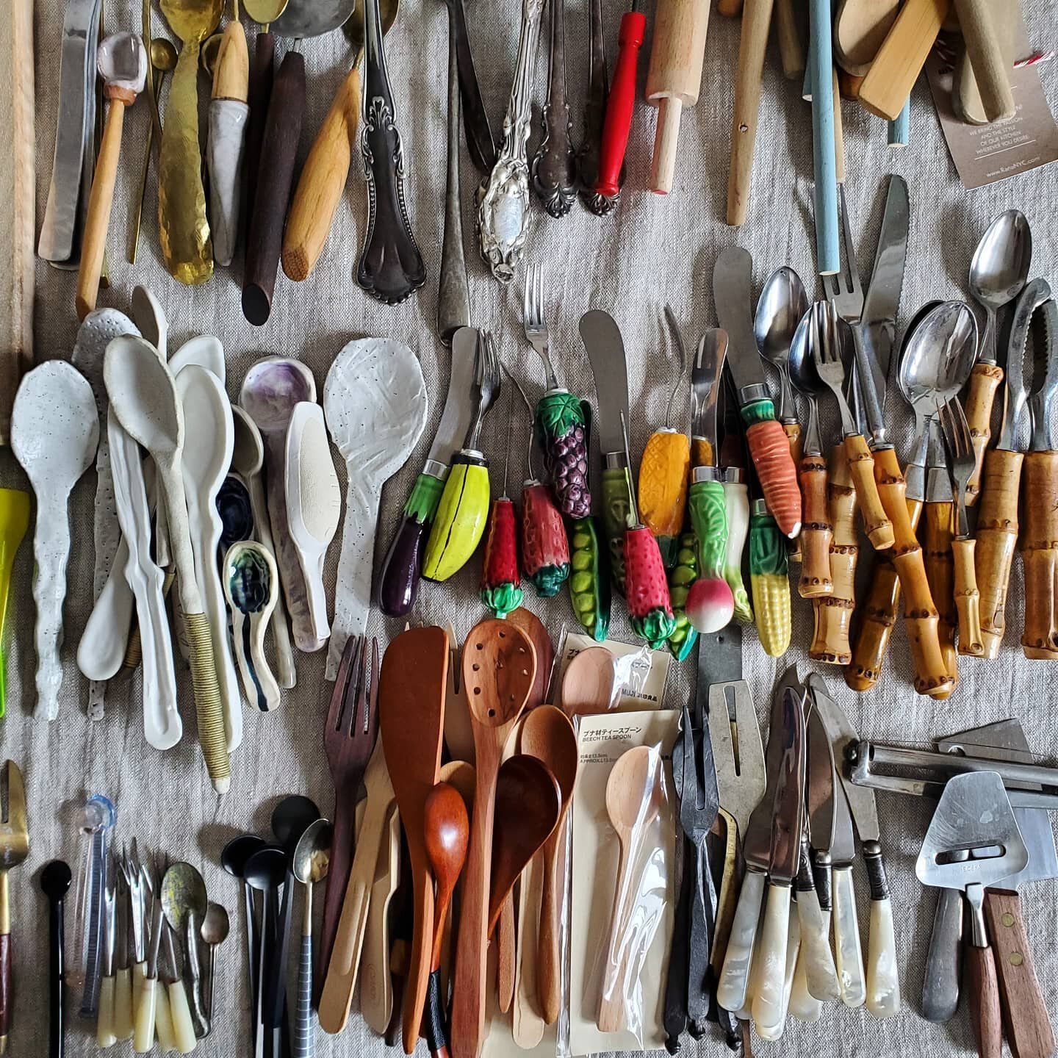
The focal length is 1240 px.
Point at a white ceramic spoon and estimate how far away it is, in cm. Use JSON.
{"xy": [166, 445], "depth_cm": 56.6}
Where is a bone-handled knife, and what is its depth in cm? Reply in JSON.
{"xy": [783, 857], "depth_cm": 56.6}
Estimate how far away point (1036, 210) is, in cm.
60.6
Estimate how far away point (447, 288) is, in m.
0.594
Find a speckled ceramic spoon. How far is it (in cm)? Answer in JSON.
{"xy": [52, 480], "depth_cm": 58.3}
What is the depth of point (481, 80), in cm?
61.4
